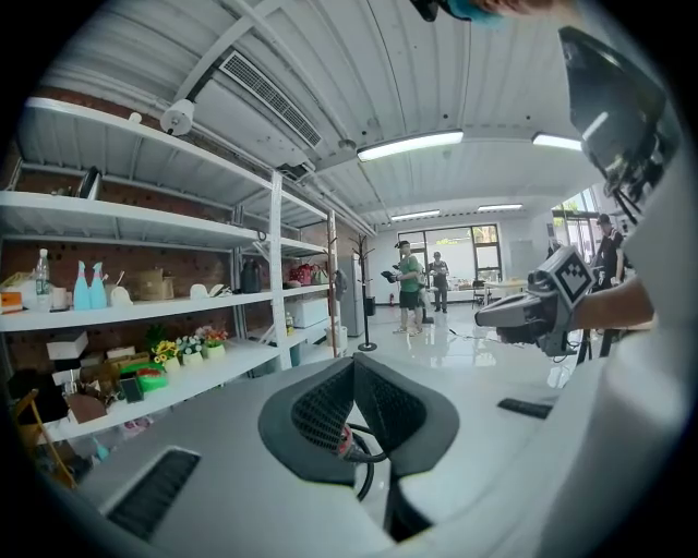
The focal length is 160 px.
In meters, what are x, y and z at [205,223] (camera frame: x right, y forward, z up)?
(-0.779, 0.668, 0.292)

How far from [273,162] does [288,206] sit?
755 mm

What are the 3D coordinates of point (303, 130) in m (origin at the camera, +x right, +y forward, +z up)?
(-0.499, 1.281, 1.511)

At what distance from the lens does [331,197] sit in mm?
2606

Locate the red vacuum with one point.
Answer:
[346,440]

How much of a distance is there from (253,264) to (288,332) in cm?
68.9

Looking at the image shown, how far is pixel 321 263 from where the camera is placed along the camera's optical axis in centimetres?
293.8

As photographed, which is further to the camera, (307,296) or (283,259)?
(307,296)

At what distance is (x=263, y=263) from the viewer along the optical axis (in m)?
1.771

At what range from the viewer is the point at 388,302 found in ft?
17.744

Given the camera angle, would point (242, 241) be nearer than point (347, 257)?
Yes

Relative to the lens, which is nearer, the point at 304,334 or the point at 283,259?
the point at 304,334

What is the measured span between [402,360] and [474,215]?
553.7 centimetres

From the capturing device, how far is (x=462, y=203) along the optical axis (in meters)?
3.330

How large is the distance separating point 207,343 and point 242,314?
1.923 feet

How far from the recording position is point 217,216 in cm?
123.0

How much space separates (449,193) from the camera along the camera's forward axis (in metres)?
3.188

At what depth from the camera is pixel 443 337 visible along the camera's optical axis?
2476 mm
